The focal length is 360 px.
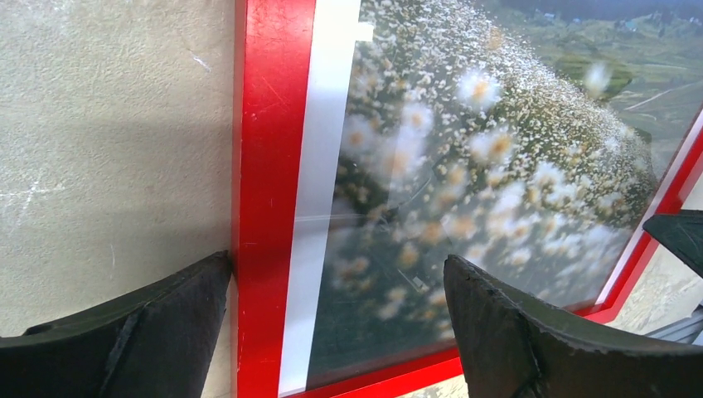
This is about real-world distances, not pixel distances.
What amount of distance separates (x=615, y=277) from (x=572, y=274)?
7.2 centimetres

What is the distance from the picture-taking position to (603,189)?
233mm

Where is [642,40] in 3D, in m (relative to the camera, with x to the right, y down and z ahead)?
(0.148, -0.084, 0.183)

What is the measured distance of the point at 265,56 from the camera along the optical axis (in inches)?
4.14

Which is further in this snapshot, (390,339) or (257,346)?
(390,339)

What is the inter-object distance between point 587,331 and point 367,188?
9.4 centimetres

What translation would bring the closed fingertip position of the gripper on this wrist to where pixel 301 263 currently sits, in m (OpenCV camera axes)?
(-0.016, 0.002, 0.003)

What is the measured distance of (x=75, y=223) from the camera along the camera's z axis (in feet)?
0.385

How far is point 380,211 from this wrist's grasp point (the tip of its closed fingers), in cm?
2.9

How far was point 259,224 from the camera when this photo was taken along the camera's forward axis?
129 millimetres

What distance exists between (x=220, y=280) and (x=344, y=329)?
0.077 m

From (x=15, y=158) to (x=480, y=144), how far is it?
171mm

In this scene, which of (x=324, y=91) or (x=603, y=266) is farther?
(x=603, y=266)

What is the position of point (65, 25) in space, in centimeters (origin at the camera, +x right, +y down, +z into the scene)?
(-7.9, -4.8, 9.5)

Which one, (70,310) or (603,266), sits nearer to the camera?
(70,310)

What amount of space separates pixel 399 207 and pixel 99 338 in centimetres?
11.9

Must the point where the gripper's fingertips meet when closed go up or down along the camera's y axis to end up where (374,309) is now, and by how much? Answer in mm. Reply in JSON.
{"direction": "down", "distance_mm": 32}

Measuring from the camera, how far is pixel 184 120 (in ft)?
0.386

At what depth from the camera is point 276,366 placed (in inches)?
6.56

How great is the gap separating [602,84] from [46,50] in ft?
0.766

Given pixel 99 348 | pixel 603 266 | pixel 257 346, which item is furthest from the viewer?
pixel 603 266

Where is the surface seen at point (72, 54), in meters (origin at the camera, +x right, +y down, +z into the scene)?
(-0.079, -0.041, 0.098)

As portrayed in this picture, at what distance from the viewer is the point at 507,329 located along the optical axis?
0.286ft

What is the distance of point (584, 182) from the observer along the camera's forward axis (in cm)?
21.9

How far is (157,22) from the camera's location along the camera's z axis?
10.3cm

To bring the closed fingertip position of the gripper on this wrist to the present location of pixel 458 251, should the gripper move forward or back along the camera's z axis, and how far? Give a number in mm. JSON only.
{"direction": "forward", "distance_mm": 47}

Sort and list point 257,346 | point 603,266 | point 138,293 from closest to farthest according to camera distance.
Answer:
point 138,293
point 257,346
point 603,266
